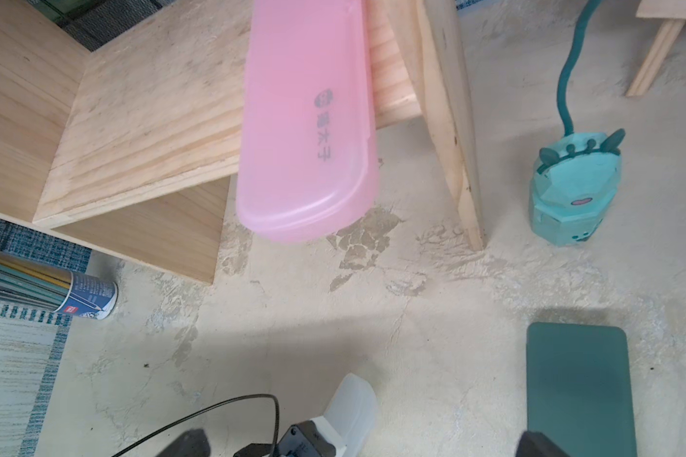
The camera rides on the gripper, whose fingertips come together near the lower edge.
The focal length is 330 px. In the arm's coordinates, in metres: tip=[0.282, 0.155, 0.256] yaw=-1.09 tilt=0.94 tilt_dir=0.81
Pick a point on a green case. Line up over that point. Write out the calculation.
Green case: pixel (578, 387)
Where the gripper would land: (470, 430)
Offset right in the image ~ 0.090 m
Offset up in the image ~ 0.031 m
Image right, in the arm's axes = (cos(yaw), sin(yaw)) = (cos(-1.09), sin(-1.09)) = (0.462, -0.887)
Image up, in the arm's axes = (-sin(yaw), cos(yaw)) = (0.887, 0.462)
Move = offset right * image right + offset up * image up = 0.090 * (0.462, -0.887) + 0.031 * (0.887, 0.462) = (0.069, -0.066) m
Target = tip + move = (0.282, 0.155) + (0.069, -0.066) = (0.351, 0.089) m
Distance to move = sqrt(0.069**2 + (-0.066)**2) = 0.095 m
Lined up before moving (within 0.02 m)? 0.095 >= 0.02, so no
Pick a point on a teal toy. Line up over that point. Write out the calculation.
Teal toy: pixel (575, 179)
Where the gripper would land: (470, 430)
Offset right in the image ~ 0.106 m
Offset up in the image ~ 0.159 m
Image right, in the arm's axes = (cos(yaw), sin(yaw)) = (cos(-1.09), sin(-1.09)) = (0.462, -0.887)
Image up, in the arm's axes = (-sin(yaw), cos(yaw)) = (0.887, 0.462)
Move = offset right * image right + offset up * image up = 0.106 * (0.462, -0.887) + 0.159 * (0.887, 0.462) = (0.190, -0.021) m
Target = tip + move = (0.282, 0.155) + (0.190, -0.021) = (0.472, 0.134) m
Distance to move = sqrt(0.190**2 + (-0.021)**2) = 0.191 m
Lined up before moving (within 0.02 m)? 0.191 >= 0.02, so no
